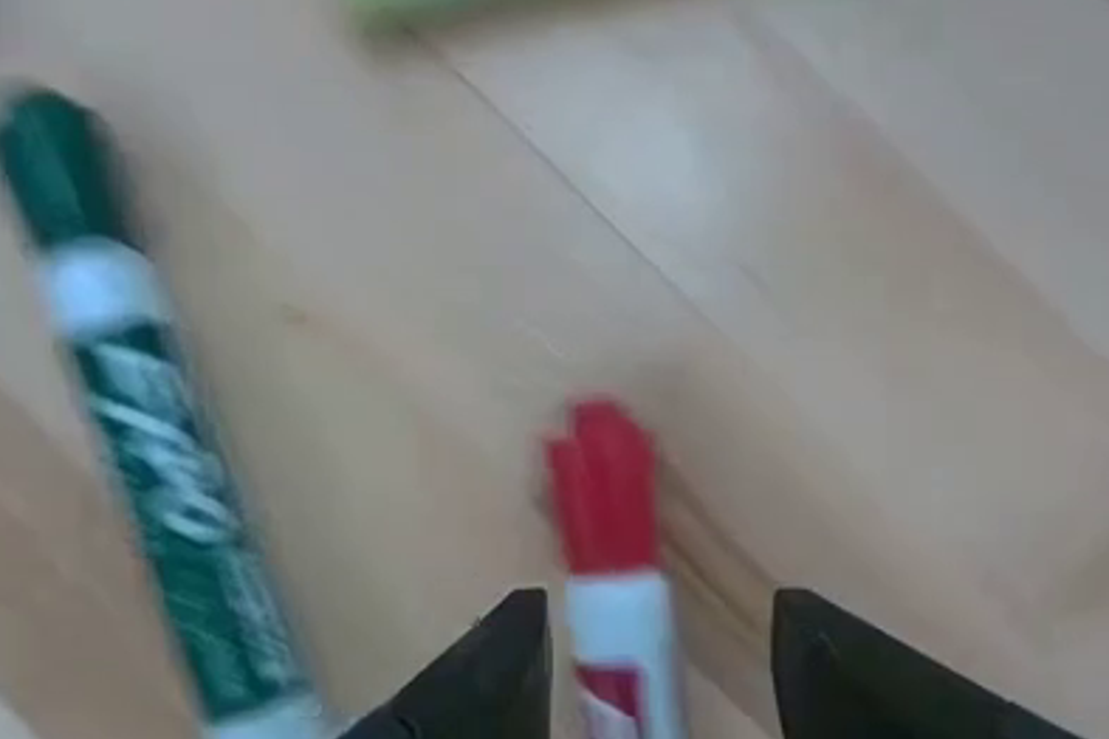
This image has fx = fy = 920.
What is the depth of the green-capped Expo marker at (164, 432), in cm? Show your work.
True size ~ 1.6 cm
Endpoints: (104, 456), (204, 417)
Size in the image = sqrt((204 - 104)**2 + (456 - 417)**2) = 107 px
Depth = focal length * true size / size in the image = 920 * 1.6 / 107 = 13.8 cm
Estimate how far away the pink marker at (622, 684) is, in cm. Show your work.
True size ~ 1.6 cm
Endpoints: (581, 690), (679, 678)
Size in the image = sqrt((679 - 581)**2 + (690 - 678)**2) = 99 px
Depth = focal length * true size / size in the image = 920 * 1.6 / 99 = 14.9 cm
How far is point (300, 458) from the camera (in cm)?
15.7
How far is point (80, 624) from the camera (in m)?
0.16
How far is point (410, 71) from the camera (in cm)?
15.6
